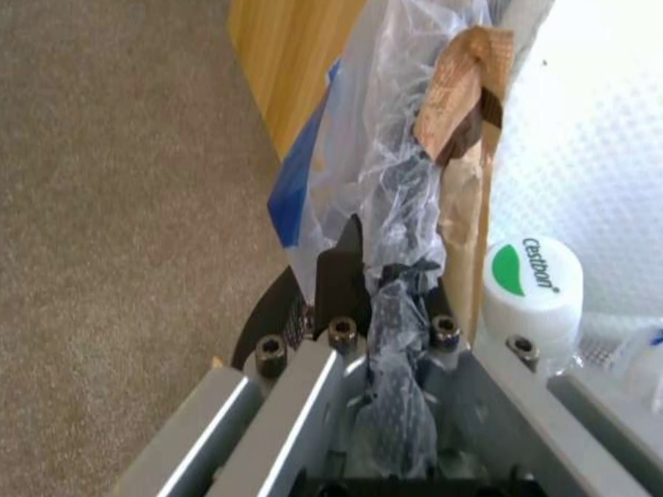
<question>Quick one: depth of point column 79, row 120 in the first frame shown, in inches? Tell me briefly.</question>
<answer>Close to 18.7 in.</answer>
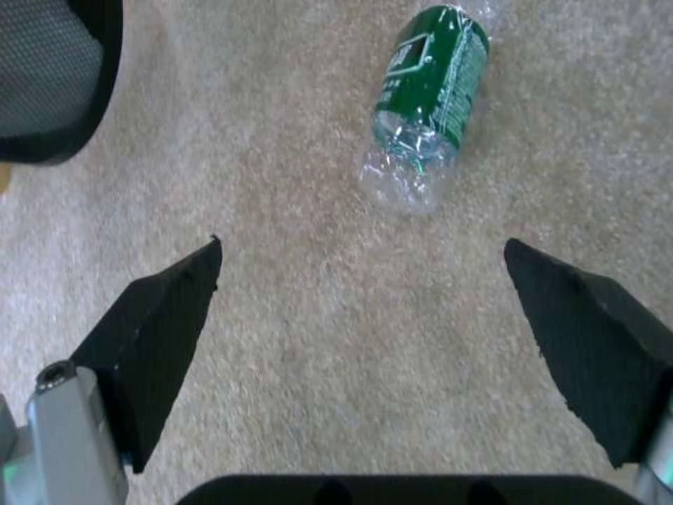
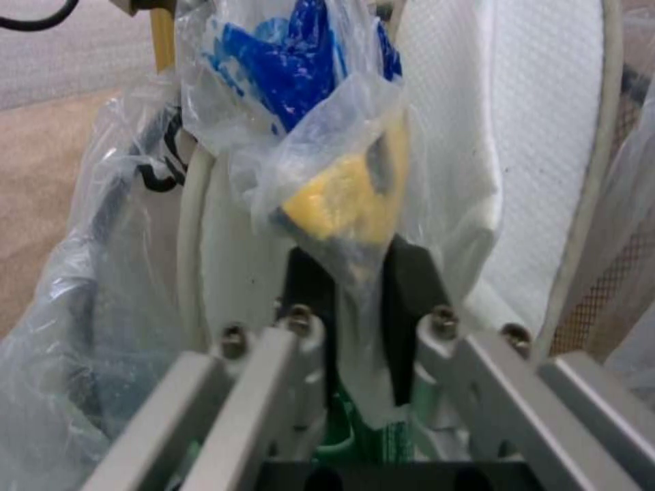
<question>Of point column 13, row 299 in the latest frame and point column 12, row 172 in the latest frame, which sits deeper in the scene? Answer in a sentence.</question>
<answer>It's point column 12, row 172 in the latest frame.</answer>
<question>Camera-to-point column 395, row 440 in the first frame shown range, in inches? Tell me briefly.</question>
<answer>3.7 in.</answer>
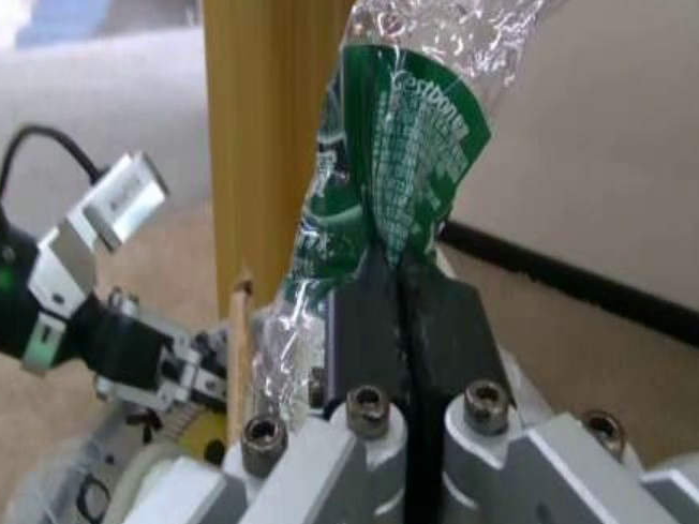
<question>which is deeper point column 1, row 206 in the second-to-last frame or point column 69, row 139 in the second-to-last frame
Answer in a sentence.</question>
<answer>I think point column 69, row 139 in the second-to-last frame.</answer>
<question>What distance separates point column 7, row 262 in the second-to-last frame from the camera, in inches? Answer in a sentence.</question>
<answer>Its depth is about 21.9 in.</answer>
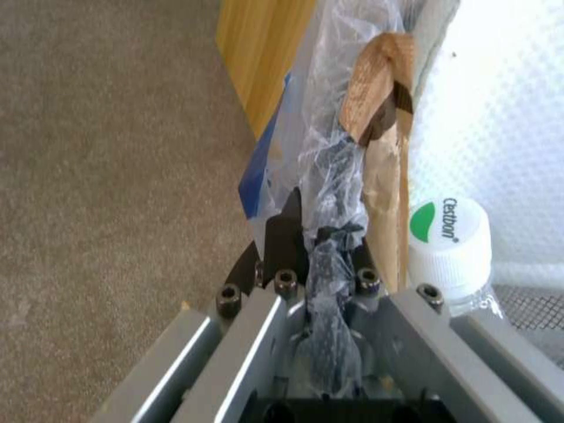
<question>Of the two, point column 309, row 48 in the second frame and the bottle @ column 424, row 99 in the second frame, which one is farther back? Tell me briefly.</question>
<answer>Looks like point column 309, row 48 in the second frame.</answer>
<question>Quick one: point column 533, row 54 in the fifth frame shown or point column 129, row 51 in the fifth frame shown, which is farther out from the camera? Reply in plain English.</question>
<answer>Point column 129, row 51 in the fifth frame shown, by depth.</answer>
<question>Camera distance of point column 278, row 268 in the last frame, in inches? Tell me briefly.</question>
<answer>4.3 in.</answer>
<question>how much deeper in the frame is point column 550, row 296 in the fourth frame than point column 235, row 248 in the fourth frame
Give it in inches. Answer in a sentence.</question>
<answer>Point column 550, row 296 in the fourth frame sits 15.4 in further back.</answer>
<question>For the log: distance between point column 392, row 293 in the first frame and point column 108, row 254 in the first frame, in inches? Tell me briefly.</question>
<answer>Best guess: 16.5 in.</answer>
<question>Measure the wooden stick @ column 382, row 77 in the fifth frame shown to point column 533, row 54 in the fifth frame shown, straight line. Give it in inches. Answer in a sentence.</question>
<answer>That's roughly 2.8 in.</answer>
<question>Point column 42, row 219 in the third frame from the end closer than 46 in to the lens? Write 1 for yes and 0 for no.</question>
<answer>1</answer>
